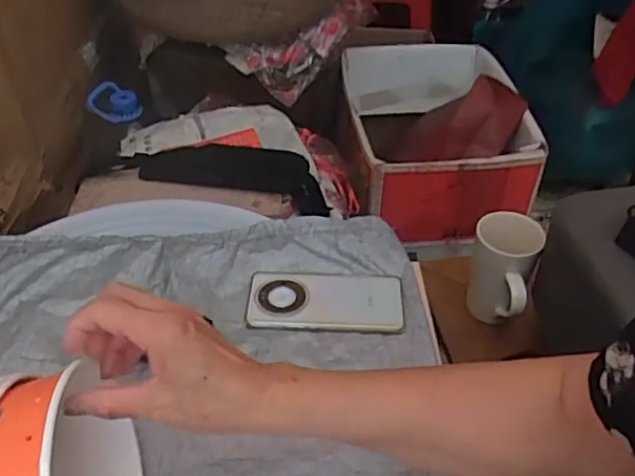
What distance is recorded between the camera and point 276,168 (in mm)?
1031

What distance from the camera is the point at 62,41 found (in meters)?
1.284

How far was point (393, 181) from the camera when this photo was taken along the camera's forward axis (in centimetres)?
121.8

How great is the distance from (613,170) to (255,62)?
0.991 meters

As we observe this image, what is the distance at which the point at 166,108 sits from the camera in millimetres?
1295

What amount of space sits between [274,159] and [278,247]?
39.2cm

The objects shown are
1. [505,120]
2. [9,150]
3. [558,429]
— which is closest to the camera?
[558,429]

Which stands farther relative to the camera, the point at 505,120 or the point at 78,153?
the point at 505,120

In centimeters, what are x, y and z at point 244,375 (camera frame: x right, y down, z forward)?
(-4.8, 9.0, 39.5)

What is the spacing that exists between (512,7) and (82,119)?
1.863 metres

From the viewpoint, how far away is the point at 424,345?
1.969 ft

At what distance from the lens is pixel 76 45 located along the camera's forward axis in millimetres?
1337

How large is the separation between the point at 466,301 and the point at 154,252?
459mm

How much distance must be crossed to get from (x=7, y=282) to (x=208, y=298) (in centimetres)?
21.8

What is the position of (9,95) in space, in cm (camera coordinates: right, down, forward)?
(-54.2, -25.1, 105.8)

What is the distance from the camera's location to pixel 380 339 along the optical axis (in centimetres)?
61.7

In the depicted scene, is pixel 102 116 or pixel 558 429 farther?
pixel 102 116

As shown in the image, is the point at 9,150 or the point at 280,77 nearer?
the point at 9,150

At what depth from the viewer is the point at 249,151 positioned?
3.612 ft

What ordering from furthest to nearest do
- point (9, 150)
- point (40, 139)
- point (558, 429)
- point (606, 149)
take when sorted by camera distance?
1. point (606, 149)
2. point (40, 139)
3. point (9, 150)
4. point (558, 429)

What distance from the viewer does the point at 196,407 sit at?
0.383 m

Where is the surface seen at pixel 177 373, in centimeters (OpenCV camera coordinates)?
(-8.8, 8.5, 38.0)

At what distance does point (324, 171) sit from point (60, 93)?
0.577m
